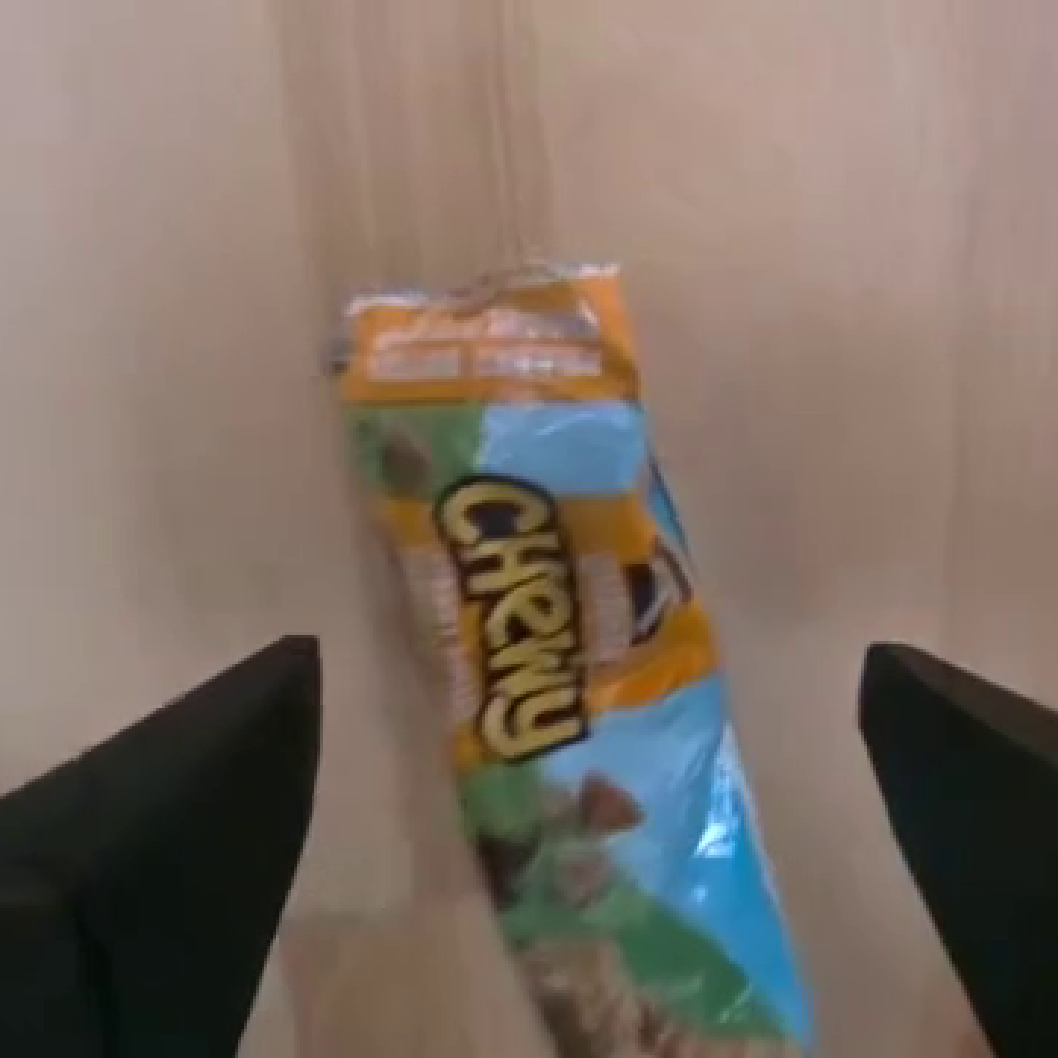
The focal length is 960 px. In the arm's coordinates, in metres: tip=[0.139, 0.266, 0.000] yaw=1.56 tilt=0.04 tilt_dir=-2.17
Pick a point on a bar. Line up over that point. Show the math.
Bar: pixel (559, 733)
Spot straight below the gripper: (604, 687)
Offset right in the picture ≈ -0.005 m
Offset up in the picture ≈ -0.001 m
Picture right, in the arm's axes = (cos(yaw), sin(yaw)) = (cos(1.56), sin(1.56)) = (0.011, 1.000)
Picture up, in the arm's axes = (-sin(yaw), cos(yaw)) = (-1.000, 0.011)
Move = offset right × picture right + offset up × picture up = -0.005 × (0.011, 1.000) + (-0.001) × (-1.000, 0.011) = (0.001, -0.005) m
Target = tip + move = (0.139, 0.266) + (0.001, -0.005) = (0.140, 0.261) m
Length of the move = √(0.001² + (-0.005)²) = 0.005 m
Already lined up (within 0.02 m)? 0.005 < 0.02, so yes
